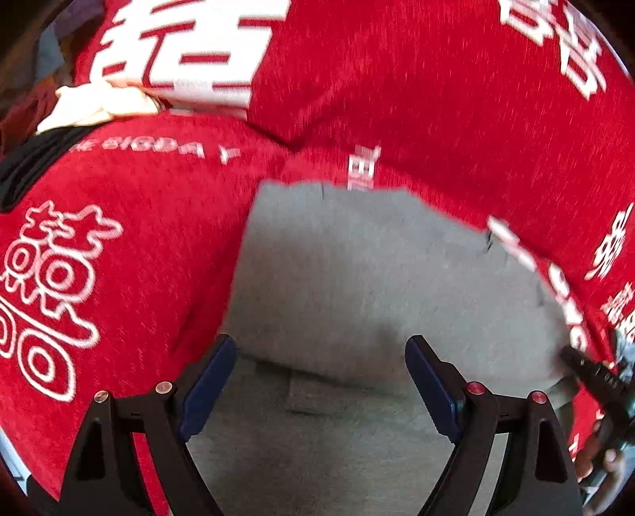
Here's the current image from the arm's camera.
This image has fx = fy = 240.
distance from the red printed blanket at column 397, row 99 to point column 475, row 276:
0.212 m.
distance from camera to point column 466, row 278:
0.218 m.
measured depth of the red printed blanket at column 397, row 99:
0.215 m.
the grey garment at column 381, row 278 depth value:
0.184 m.
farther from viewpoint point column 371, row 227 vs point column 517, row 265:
Point column 517, row 265.
